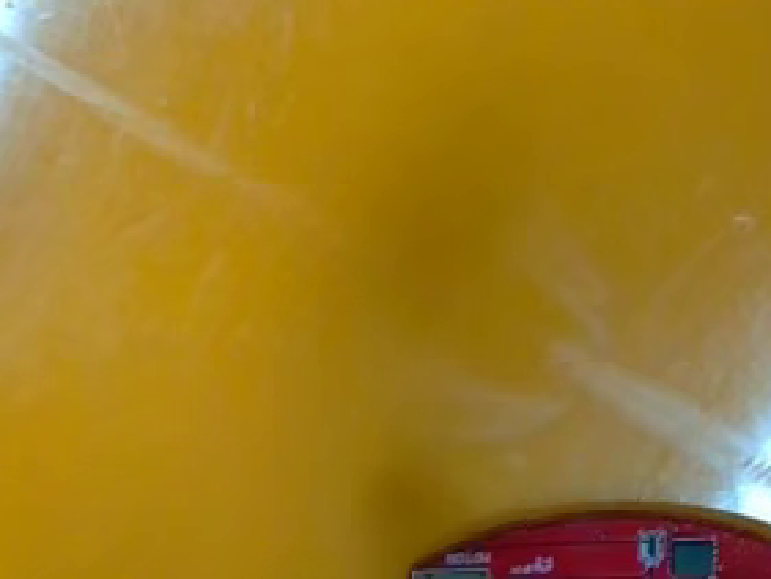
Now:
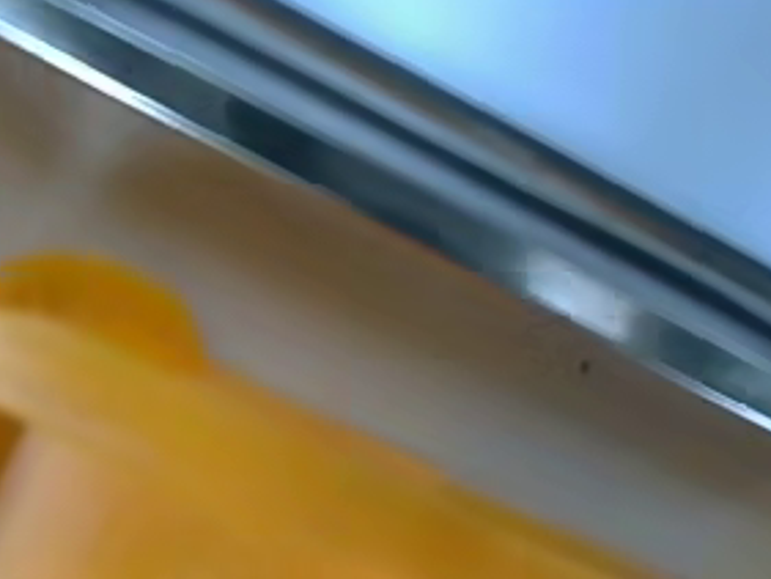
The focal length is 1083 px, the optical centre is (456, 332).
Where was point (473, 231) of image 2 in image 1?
out of view
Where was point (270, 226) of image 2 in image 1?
out of view
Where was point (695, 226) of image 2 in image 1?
out of view
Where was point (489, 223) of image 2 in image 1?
out of view
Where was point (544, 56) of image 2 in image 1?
out of view
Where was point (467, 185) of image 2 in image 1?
out of view
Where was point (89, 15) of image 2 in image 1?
out of view
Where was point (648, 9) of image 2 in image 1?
out of view
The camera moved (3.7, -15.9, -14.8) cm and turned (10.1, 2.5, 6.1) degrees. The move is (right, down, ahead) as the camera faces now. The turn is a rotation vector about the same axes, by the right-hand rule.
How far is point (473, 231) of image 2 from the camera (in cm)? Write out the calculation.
Same point in image 1: out of view, so can't triangulate
Depth ≈ 20.5 cm
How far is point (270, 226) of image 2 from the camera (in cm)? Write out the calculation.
Same point in image 1: out of view, so can't triangulate
Depth ≈ 22.0 cm
